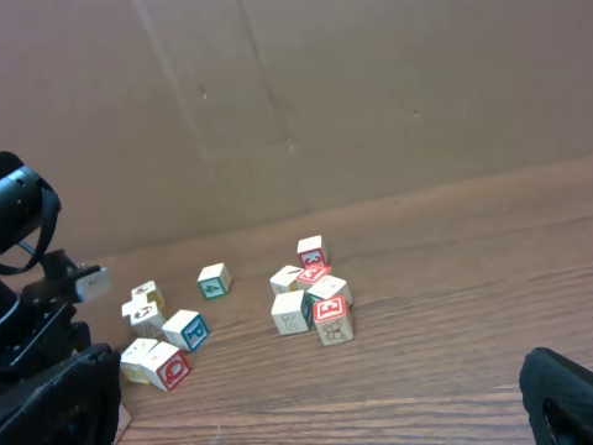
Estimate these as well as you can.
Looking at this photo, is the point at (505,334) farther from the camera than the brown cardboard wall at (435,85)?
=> No.
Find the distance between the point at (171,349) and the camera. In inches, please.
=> About 15.6 inches.
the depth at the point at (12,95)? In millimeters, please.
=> About 678 millimeters.
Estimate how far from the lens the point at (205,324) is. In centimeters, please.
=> About 44.4 centimeters.
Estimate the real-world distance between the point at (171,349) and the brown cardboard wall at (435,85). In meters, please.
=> About 0.456 meters.
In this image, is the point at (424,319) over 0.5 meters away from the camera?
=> No.
